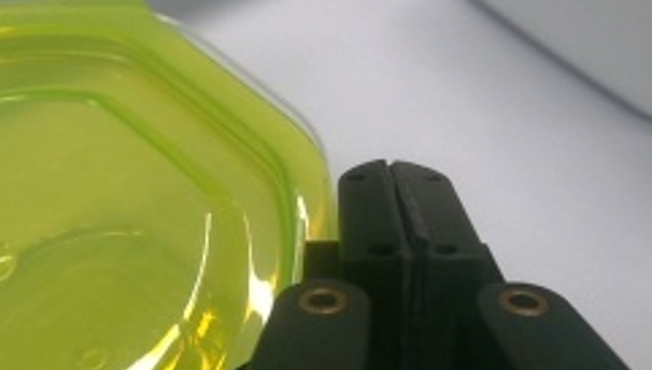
the spot at pixel 626,187 z-depth: 18 centimeters
the spot at pixel 558,228 z distance from camera: 17 centimeters
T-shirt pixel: not in the image
